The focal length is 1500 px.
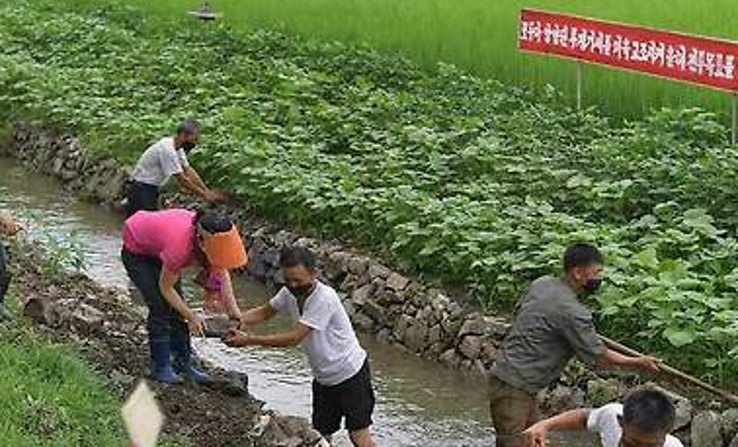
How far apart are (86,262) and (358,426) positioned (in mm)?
5610

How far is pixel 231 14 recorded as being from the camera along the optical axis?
79.3 feet

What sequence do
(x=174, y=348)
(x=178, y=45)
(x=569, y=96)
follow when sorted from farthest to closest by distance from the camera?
(x=178, y=45) → (x=569, y=96) → (x=174, y=348)

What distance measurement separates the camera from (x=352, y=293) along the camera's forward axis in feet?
38.4

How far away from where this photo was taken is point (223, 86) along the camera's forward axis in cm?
1739

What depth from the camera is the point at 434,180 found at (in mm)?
12660

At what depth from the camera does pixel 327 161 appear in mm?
13754

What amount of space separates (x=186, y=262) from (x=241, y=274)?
4852 millimetres

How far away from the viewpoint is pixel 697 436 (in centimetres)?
855

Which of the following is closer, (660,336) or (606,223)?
(660,336)

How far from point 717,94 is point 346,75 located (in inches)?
185

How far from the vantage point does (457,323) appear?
10618mm

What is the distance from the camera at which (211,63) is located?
19328 millimetres

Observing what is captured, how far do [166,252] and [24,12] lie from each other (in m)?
18.0

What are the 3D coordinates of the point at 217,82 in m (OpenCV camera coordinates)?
(-1.78, -1.66, 17.67)

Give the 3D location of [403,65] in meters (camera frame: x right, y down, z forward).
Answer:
(0.41, -1.88, 17.94)

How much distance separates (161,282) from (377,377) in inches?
102

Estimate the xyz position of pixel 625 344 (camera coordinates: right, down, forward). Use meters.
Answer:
(1.62, 0.76, 9.43)

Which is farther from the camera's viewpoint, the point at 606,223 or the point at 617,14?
the point at 617,14

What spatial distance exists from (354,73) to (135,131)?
308 cm

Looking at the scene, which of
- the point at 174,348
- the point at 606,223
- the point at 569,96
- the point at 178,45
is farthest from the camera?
the point at 178,45

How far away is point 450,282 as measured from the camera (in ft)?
36.4

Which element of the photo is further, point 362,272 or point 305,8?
point 305,8
